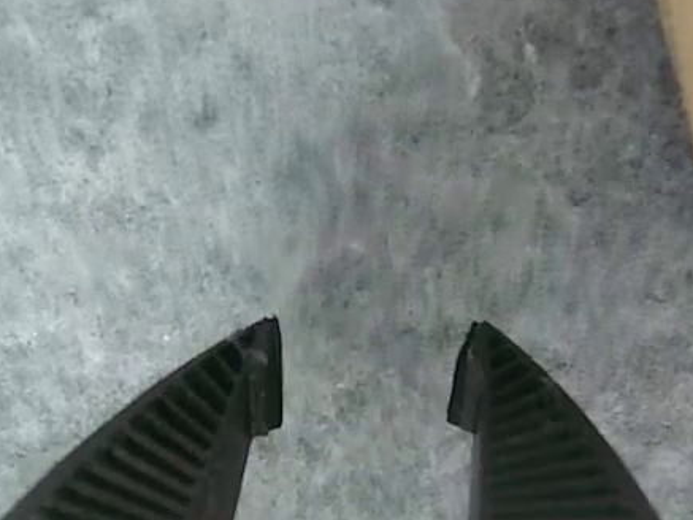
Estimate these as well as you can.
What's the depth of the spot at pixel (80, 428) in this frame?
14.2 cm
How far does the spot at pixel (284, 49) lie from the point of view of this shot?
13.0 cm
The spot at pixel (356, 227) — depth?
13.6 cm
